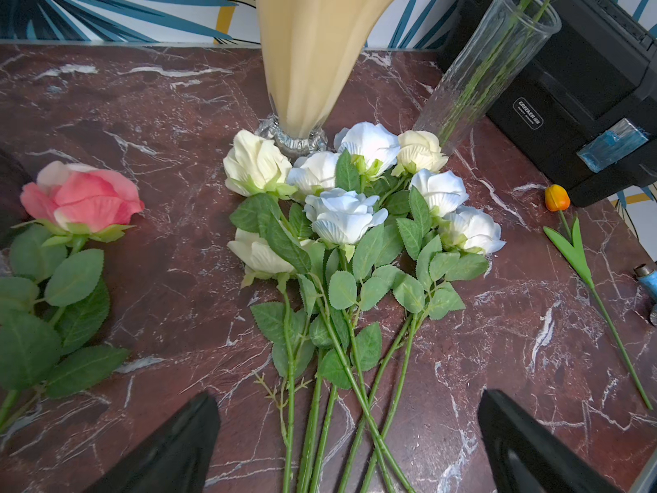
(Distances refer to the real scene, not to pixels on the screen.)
**Question:** Checking: how far is the point at 633,78 from the point at 653,460?
**Answer:** About 486 mm.

**Question:** need distance the point at 534,241 to the point at 69,325
**Answer:** About 585 mm.

**Question:** need distance the point at 286,70 to the point at 56,290
**Answer:** About 259 mm.

